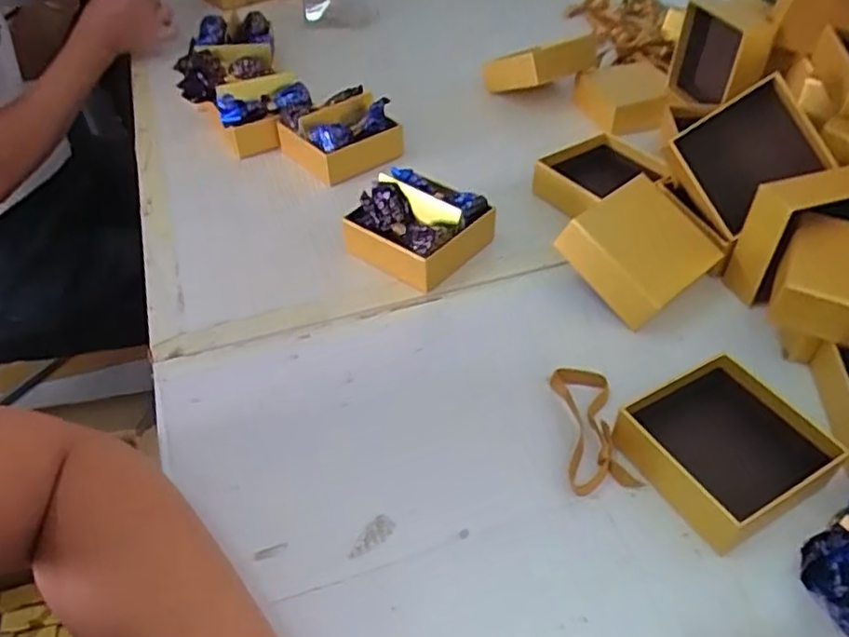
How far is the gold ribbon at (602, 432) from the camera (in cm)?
40.5
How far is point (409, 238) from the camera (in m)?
0.497
